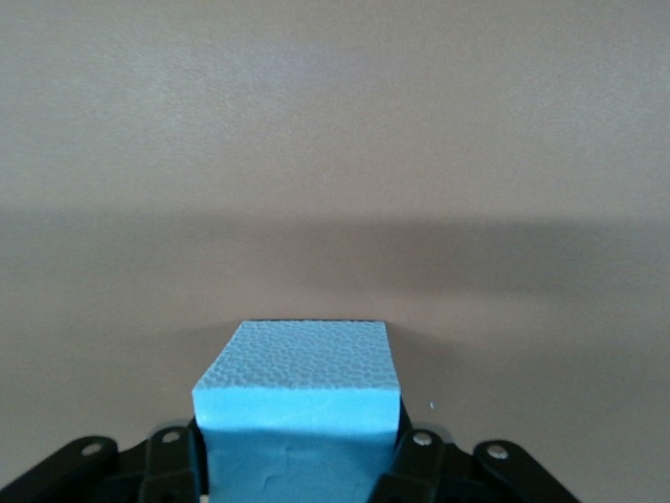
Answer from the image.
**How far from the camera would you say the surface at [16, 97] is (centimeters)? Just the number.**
15.8

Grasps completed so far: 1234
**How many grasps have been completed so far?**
1234 grasps

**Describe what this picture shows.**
A blue foam-like block sits between the black fingers of a gripper, in front of a plain greyish-beige surface with a soft shadow band across it.

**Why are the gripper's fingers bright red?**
They aren't red; the gripper's fingers are black.

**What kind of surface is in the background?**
A plain, greyish-beige surface

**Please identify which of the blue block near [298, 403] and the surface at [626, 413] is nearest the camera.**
blue block near [298, 403]

